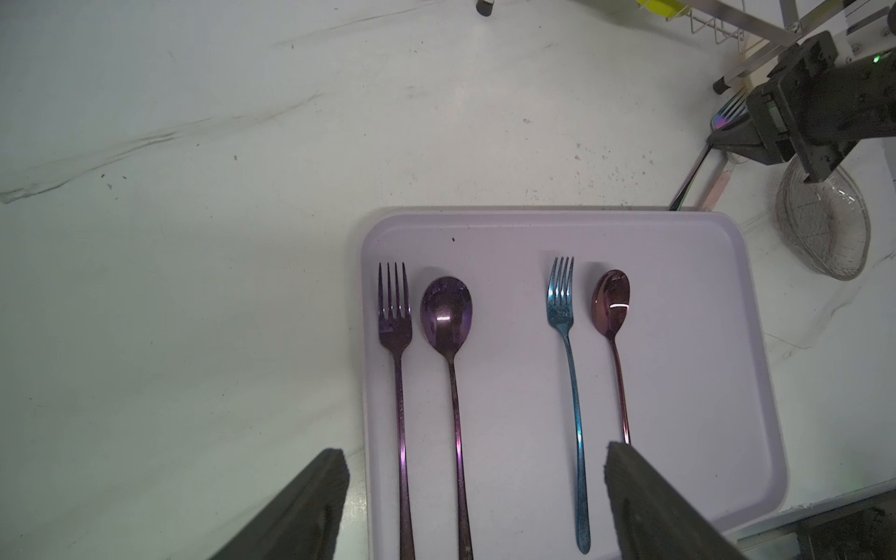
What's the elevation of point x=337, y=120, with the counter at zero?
approx. 0.0 cm
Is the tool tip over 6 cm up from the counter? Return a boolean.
true
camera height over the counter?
approx. 23.9 cm
